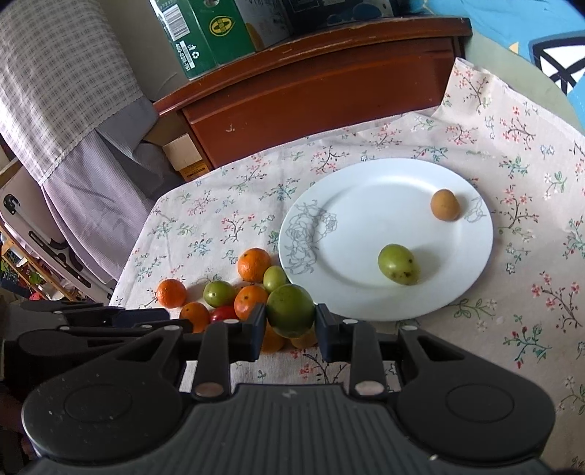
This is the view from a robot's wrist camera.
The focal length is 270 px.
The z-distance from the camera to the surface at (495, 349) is 13.9 cm.
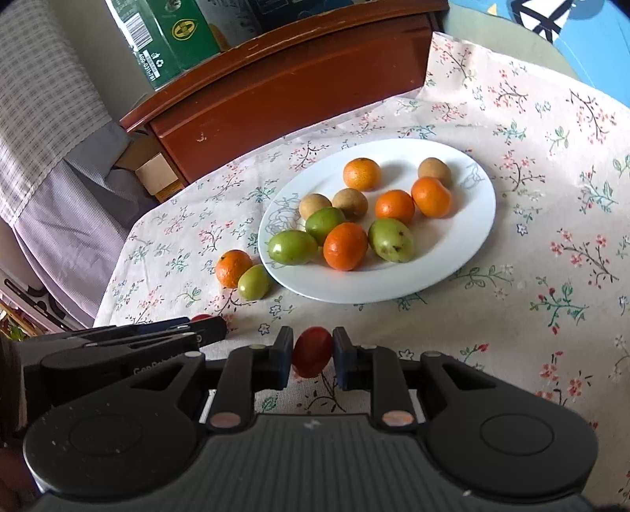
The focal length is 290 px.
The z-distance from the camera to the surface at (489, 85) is 24.6 cm.
